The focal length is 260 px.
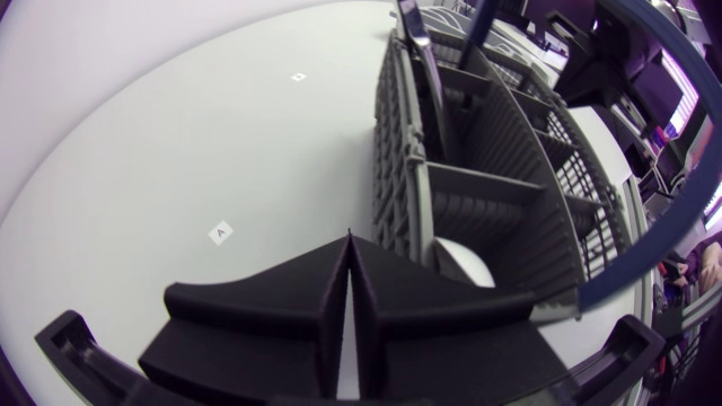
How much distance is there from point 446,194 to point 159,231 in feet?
0.74

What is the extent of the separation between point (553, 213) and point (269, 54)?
0.42 meters

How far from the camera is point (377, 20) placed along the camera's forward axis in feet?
1.74

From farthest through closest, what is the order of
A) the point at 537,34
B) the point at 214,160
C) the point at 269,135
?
1. the point at 537,34
2. the point at 269,135
3. the point at 214,160

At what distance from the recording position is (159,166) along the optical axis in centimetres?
21.1

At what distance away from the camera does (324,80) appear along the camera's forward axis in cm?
32.3

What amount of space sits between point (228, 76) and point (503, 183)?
1.173 ft

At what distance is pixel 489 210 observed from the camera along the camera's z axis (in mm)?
150

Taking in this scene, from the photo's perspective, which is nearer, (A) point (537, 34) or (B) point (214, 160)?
(B) point (214, 160)

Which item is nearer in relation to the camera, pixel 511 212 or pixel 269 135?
pixel 511 212

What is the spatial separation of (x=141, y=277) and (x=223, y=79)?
0.912 ft

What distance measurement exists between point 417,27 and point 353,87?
0.474 feet

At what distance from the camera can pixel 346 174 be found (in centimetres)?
23.2

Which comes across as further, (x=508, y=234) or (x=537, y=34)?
(x=537, y=34)

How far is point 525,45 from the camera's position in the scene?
75.5 cm

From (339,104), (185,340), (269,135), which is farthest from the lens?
(339,104)

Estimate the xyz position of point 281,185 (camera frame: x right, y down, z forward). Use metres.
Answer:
(-0.060, 0.001, 0.216)

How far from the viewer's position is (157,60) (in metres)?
0.34

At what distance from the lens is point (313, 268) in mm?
68

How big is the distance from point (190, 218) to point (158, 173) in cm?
7.4

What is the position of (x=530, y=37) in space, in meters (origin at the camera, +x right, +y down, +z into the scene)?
(0.917, -0.744, 0.899)

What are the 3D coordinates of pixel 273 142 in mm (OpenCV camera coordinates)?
(-77, -41, 245)

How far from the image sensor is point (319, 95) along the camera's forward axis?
0.30 meters
